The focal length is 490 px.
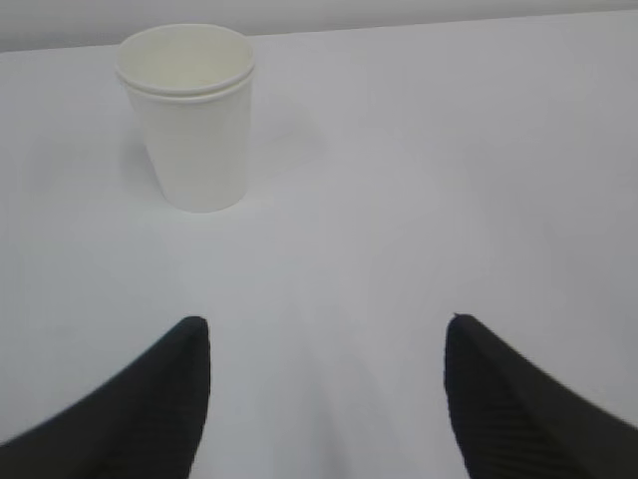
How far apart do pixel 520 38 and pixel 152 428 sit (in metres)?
0.535

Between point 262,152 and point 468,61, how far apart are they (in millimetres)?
238

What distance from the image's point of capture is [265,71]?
16.83 inches

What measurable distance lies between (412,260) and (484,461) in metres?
0.189

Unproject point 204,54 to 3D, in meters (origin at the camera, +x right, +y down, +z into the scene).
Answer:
(-0.064, -0.094, 0.275)

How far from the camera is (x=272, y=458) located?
19.6cm

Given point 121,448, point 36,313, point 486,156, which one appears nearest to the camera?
point 121,448

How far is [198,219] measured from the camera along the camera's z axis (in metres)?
0.293

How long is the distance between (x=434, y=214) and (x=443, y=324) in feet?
0.272

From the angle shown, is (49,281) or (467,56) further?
(467,56)

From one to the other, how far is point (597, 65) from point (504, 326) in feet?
1.141

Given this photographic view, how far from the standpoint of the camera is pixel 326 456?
19.8cm

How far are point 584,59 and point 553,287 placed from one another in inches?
12.37

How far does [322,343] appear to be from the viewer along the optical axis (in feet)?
0.773

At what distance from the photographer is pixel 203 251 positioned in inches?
10.79

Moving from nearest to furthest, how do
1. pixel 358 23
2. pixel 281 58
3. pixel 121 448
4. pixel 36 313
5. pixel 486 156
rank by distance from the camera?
pixel 121 448 < pixel 36 313 < pixel 486 156 < pixel 281 58 < pixel 358 23

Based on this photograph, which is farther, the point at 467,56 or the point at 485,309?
the point at 467,56

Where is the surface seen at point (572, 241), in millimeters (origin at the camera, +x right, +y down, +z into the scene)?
(152, 11, 296)

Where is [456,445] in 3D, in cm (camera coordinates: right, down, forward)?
(5.6, 9.2, 20.4)

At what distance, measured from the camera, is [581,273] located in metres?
0.277

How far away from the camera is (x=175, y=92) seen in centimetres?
23.0

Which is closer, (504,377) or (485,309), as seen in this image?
(504,377)

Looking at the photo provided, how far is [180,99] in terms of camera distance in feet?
0.763
